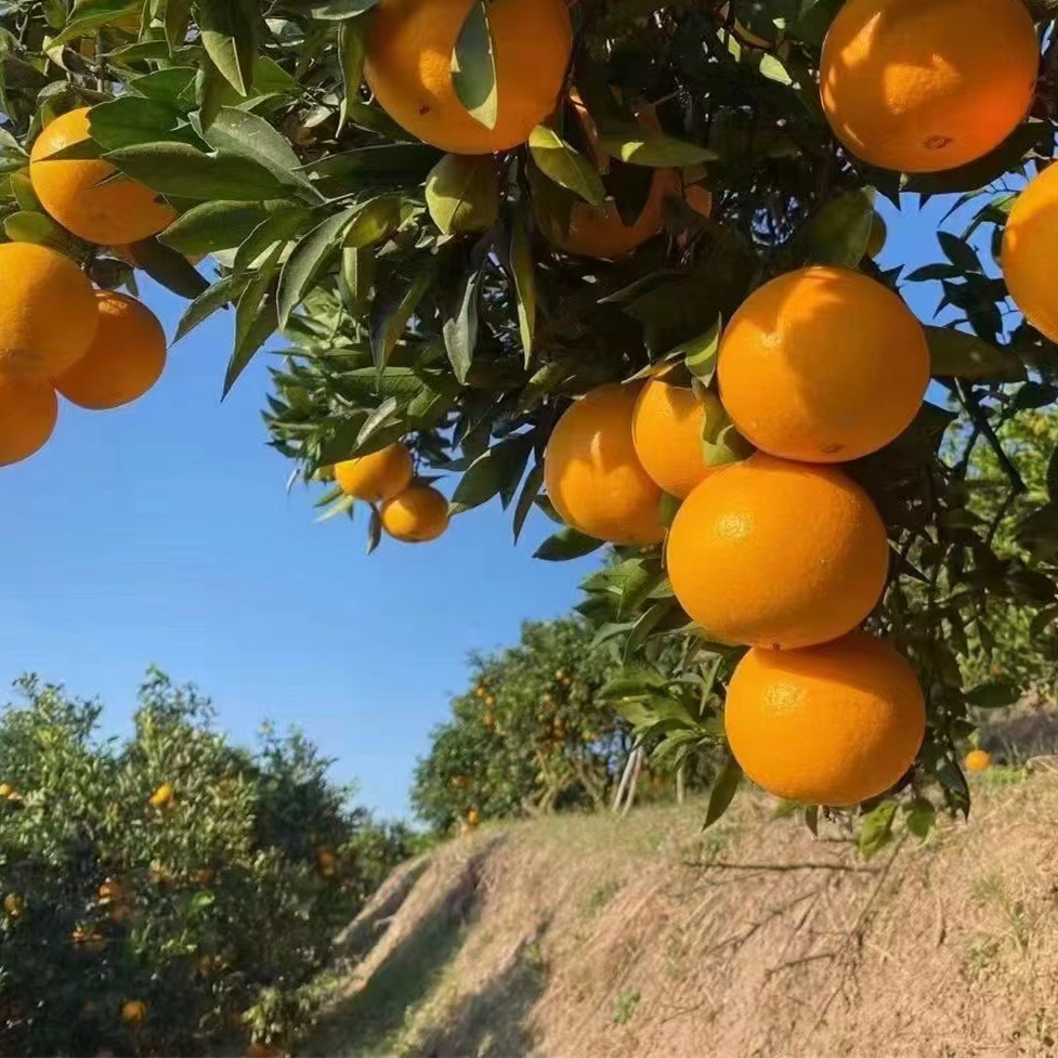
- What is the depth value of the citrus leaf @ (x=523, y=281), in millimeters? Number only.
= 628
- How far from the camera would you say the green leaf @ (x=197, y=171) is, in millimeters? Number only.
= 640
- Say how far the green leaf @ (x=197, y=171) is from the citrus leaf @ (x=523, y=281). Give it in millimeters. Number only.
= 139
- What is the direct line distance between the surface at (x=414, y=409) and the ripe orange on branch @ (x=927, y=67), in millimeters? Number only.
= 289
